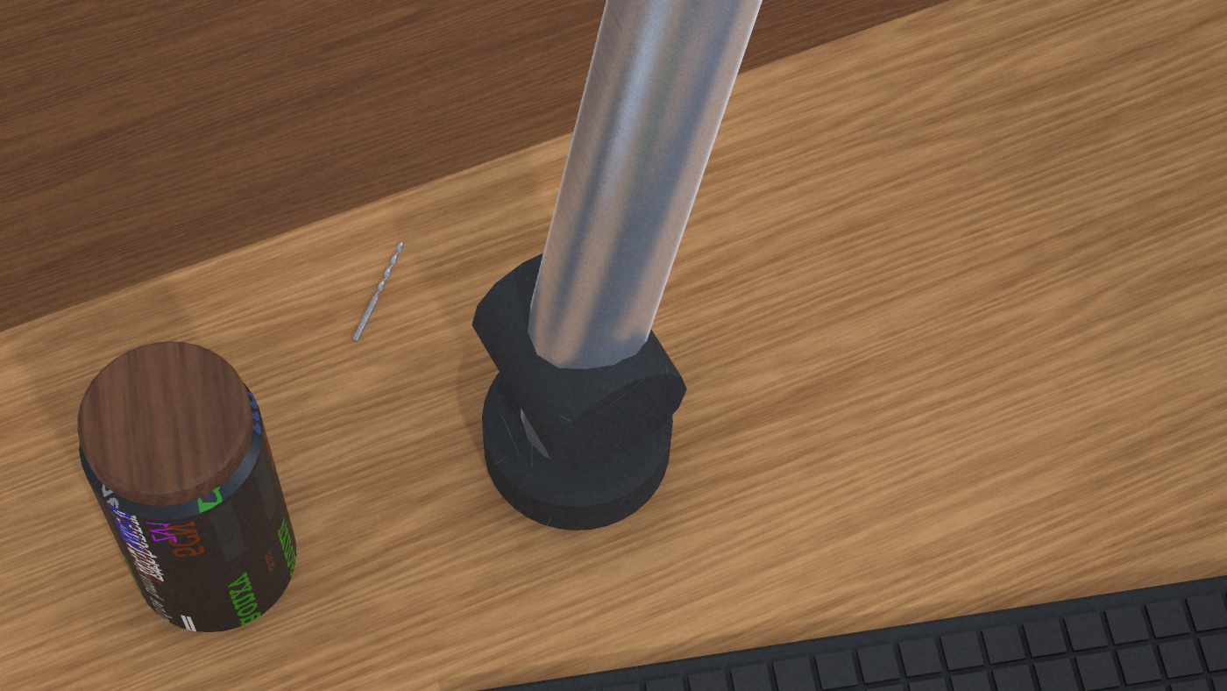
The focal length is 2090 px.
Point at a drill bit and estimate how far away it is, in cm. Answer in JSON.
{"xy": [376, 295], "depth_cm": 102.0}
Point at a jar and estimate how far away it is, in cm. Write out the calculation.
Pixel: (187, 485)
Edges: (107, 522), (270, 450)
Size in the image = √((270 − 107)² + (522 − 450)²) = 178 px
True size ≈ 7.1 cm
Depth = focal length × true size ÷ size in the image = 2090 × 7.1 ÷ 178 = 83.4 cm
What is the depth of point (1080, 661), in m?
0.924
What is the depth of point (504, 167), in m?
1.061
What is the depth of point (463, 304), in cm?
102.3
